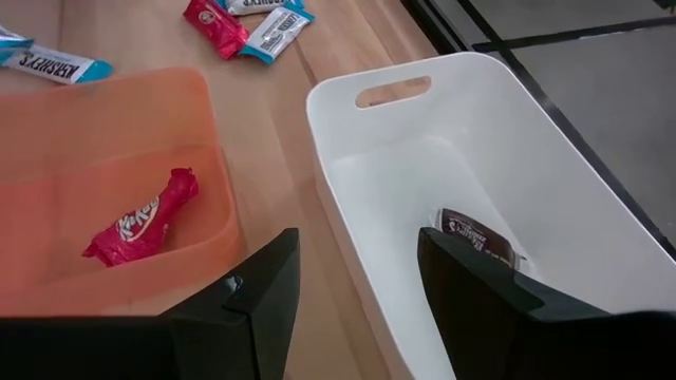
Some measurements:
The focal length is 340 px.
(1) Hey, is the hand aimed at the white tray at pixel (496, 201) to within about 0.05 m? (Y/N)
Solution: N
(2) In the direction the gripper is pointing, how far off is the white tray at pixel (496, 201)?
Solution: approximately 0.141 m
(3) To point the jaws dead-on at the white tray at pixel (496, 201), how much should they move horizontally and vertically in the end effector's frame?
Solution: 0.109 m right; 0.044 m down
